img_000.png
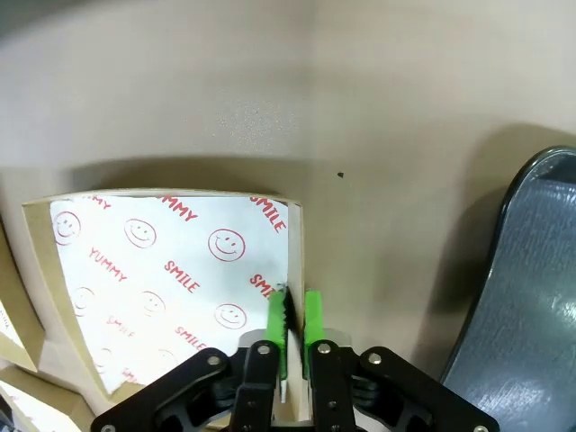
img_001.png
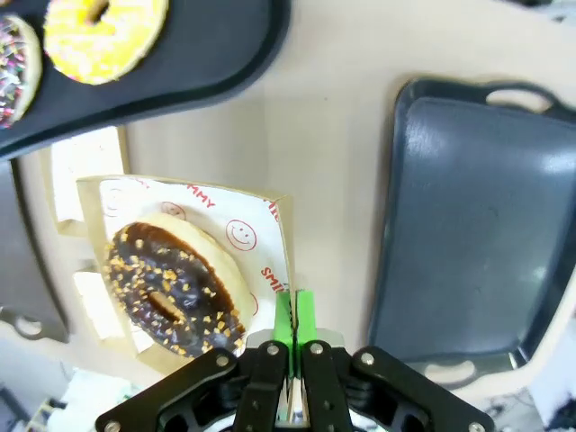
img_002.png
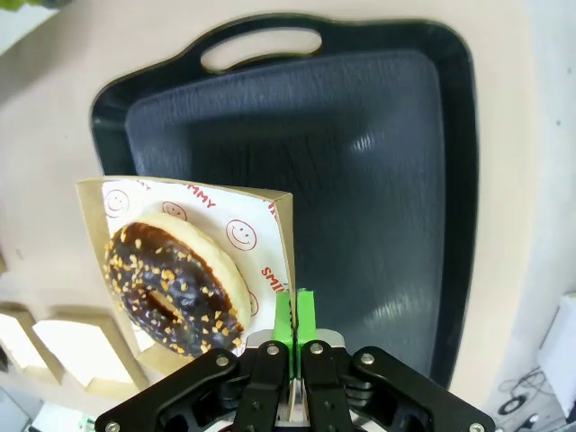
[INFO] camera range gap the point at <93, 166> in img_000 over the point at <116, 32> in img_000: 26 millimetres
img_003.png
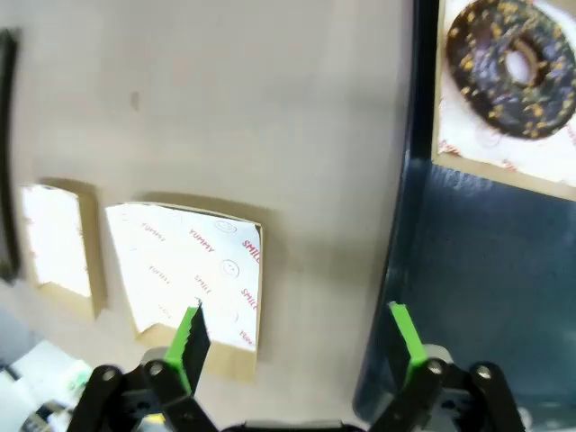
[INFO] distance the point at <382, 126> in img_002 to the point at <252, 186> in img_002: 112 millimetres
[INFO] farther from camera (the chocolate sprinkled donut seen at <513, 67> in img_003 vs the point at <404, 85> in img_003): the point at <404, 85> in img_003
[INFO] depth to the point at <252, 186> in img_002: 260 millimetres
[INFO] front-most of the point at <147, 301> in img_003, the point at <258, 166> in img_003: the point at <258, 166> in img_003
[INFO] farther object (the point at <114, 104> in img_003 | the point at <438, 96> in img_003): the point at <114, 104> in img_003
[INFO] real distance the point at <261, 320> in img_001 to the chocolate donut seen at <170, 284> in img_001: 49 millimetres
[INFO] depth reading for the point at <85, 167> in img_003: 288 millimetres
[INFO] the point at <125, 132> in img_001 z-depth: 323 millimetres
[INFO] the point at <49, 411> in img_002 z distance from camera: 611 millimetres
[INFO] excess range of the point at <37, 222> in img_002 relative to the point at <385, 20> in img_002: 110 millimetres
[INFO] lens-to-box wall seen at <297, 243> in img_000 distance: 134 millimetres
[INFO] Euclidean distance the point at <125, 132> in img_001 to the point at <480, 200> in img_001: 398 millimetres
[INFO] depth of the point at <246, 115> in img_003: 229 millimetres
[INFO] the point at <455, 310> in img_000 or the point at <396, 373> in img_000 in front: the point at <396, 373> in img_000
